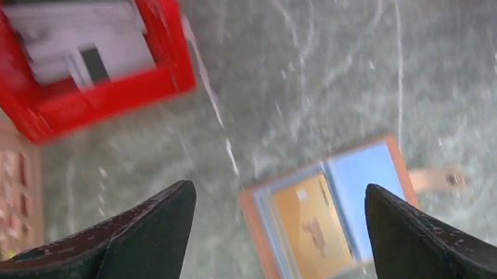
Which of the image's two halves, right or left, should you print if you want the part of the small red bin at (51, 111) out of the print?
Right
One statement says the small red bin at (51, 111) is right of the image centre; another says it is left. Which should be rejected, the second or the first?
The first
